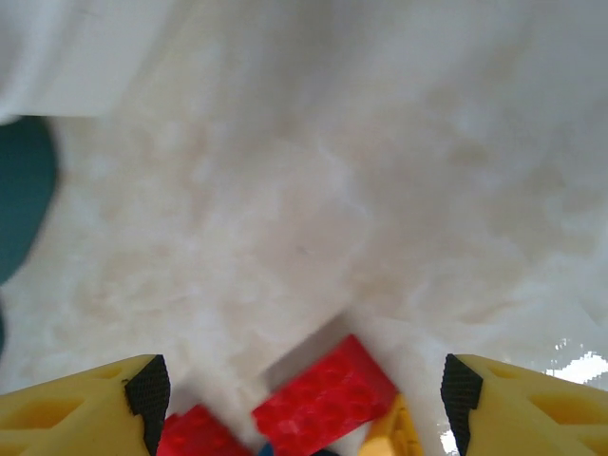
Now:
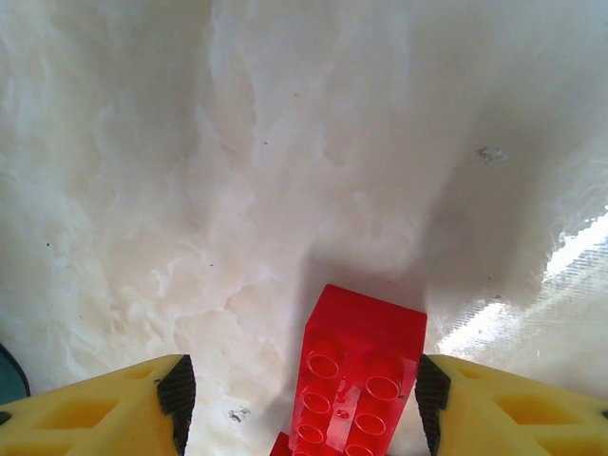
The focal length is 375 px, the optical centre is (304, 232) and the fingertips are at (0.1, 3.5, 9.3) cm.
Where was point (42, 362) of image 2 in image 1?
[26, 330]
